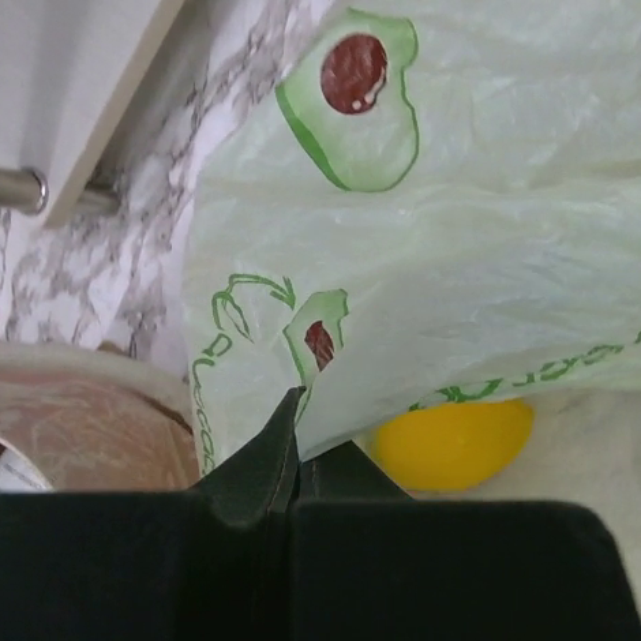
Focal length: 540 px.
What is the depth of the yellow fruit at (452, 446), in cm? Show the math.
Physical size ≈ 8.4 cm
Edge pixels: (374, 452), (524, 442)
Size in pixels = √((524 − 374)² + (452 − 442)²) = 150 px
Distance = focal length × physical size ÷ size in pixels = 540 × 8.4 ÷ 150 = 30.2 cm
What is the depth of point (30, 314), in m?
0.437
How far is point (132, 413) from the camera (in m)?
0.218
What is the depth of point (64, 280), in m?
0.420
